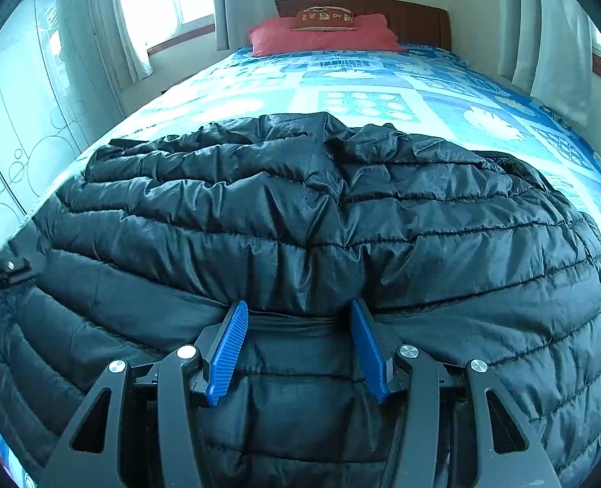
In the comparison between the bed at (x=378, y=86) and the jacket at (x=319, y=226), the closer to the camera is the jacket.
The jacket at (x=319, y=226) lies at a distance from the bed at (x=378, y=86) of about 18.2 inches.
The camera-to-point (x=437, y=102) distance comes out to 14.0 inches.
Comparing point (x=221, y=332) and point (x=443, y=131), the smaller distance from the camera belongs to point (x=221, y=332).
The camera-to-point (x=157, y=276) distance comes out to 4.4 inches.
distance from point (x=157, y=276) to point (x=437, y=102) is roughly 19.8 inches
